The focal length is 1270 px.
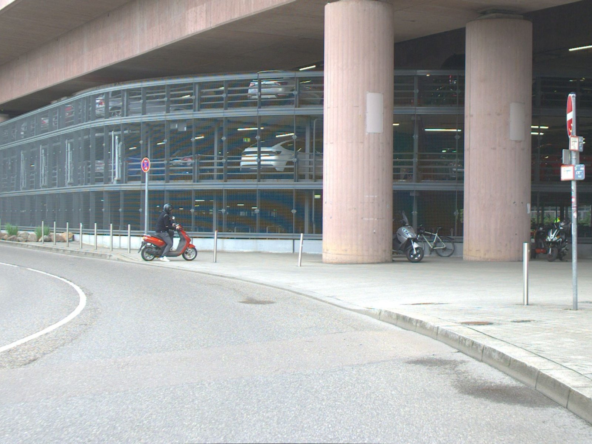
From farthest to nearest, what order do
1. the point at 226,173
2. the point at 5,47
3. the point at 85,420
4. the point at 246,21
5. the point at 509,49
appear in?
the point at 5,47 → the point at 226,173 → the point at 246,21 → the point at 509,49 → the point at 85,420

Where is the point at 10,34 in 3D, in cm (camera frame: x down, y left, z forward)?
(-933, 1437, 6349)

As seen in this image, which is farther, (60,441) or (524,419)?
(524,419)

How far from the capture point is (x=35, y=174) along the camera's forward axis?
64.9 meters

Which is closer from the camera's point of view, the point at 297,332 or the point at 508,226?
the point at 297,332

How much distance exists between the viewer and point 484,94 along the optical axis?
37.9m

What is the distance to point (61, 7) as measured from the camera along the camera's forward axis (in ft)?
179

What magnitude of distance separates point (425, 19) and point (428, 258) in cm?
836

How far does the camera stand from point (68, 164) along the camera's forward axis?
57215mm

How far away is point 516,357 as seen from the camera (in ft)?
39.3

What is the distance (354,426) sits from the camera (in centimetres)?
895

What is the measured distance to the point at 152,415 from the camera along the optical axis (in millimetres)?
9154

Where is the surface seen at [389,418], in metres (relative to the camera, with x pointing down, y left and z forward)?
(1.43, -0.69, 9.30)

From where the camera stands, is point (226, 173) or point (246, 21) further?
point (226, 173)

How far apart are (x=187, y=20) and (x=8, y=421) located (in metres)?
39.5

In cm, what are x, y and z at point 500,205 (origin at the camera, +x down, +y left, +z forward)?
(-48, -603, 3758)

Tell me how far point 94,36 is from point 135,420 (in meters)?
51.6

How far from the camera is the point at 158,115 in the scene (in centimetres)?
4868

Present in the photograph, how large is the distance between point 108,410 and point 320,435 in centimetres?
180

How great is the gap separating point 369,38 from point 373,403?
86.0 feet

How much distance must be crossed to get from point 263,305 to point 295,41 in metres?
26.4

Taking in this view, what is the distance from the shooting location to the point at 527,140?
37.6 meters

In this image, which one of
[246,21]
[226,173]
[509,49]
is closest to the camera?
[509,49]
